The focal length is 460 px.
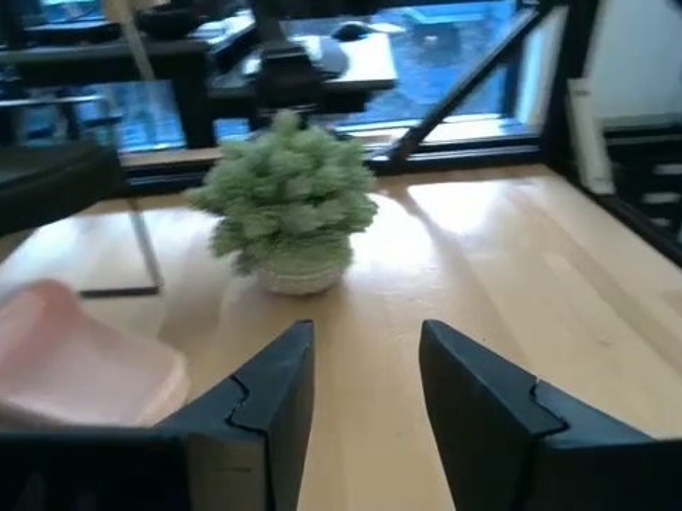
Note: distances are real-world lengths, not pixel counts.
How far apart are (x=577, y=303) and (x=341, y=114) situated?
639mm

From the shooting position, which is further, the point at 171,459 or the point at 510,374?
the point at 510,374

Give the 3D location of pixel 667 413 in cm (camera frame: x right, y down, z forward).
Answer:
(20.5, 10.0, 29.2)

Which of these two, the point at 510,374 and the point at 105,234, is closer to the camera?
the point at 510,374

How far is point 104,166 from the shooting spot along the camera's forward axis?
0.791 ft

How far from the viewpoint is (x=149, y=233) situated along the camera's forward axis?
20.77 inches

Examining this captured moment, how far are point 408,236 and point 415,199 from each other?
0.092 meters

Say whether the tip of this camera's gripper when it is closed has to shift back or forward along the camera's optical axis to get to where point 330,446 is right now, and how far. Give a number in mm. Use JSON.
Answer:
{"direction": "forward", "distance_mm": 174}

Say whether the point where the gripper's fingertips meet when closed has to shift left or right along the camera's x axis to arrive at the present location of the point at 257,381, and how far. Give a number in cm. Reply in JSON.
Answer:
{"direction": "left", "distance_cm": 2.0}

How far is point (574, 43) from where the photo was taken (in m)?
0.573

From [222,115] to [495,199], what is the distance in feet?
1.983

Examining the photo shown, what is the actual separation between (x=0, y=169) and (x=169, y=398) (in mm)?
160

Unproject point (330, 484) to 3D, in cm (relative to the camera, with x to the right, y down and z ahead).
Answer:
(-0.6, 13.2, 26.2)

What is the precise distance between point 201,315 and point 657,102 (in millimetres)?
693

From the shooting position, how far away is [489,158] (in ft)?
2.080

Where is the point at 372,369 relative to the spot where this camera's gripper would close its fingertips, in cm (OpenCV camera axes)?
(1.6, 6.3, 22.5)

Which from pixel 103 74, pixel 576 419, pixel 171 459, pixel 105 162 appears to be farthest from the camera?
pixel 103 74

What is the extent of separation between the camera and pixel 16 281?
0.456 meters

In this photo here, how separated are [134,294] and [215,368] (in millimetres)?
140

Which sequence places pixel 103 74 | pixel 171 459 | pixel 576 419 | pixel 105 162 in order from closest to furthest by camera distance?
pixel 171 459 < pixel 576 419 < pixel 105 162 < pixel 103 74

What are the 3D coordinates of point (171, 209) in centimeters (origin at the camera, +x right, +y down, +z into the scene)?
(-21.7, -5.9, 58.0)

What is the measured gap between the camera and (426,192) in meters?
0.585

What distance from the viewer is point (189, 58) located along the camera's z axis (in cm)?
86.2

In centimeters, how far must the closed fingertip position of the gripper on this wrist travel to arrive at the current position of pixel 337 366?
23.7

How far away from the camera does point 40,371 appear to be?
31.8cm

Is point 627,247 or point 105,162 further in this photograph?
point 627,247

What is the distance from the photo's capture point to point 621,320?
36.8cm
